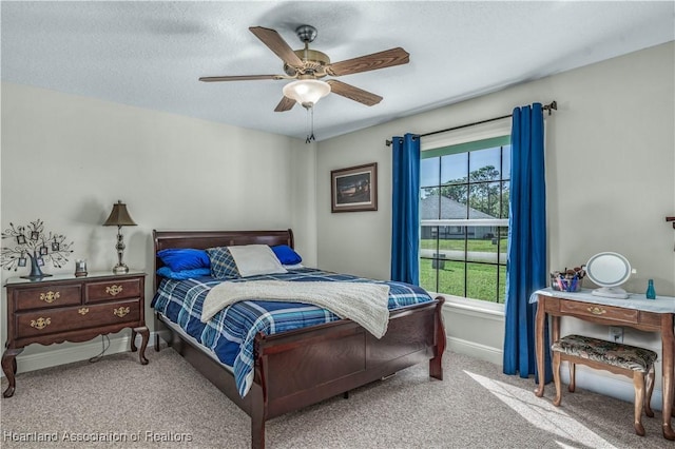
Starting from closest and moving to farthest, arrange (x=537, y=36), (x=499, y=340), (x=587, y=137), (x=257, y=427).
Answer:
(x=257, y=427) < (x=537, y=36) < (x=587, y=137) < (x=499, y=340)

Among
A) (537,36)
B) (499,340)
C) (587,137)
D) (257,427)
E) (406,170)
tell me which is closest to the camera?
(257,427)

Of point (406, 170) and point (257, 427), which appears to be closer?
point (257, 427)

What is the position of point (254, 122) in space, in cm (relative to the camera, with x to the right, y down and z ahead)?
(-98, -121, 440)

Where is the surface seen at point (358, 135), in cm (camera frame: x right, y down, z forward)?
(26, -113, 472)

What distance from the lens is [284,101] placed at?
2756 millimetres

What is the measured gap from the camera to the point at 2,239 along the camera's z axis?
3145mm

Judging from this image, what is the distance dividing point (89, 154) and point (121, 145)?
0.30 m

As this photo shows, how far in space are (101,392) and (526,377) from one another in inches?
130

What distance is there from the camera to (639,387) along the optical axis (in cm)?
216

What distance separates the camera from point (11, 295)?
2.73 metres

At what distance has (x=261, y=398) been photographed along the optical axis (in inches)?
78.9

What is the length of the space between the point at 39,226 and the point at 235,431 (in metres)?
2.61

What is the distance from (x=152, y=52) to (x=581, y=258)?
11.5 feet

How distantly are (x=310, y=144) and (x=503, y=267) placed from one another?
3125mm

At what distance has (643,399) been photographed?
2.25 m

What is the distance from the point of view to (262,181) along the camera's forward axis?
483 cm

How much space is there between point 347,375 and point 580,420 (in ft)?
4.95

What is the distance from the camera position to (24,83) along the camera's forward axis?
3.20 meters

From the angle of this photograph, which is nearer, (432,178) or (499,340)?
(499,340)

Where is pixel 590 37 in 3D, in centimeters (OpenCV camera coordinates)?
(164, -122, 241)

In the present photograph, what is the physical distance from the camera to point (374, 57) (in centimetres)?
208

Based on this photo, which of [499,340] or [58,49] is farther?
[499,340]
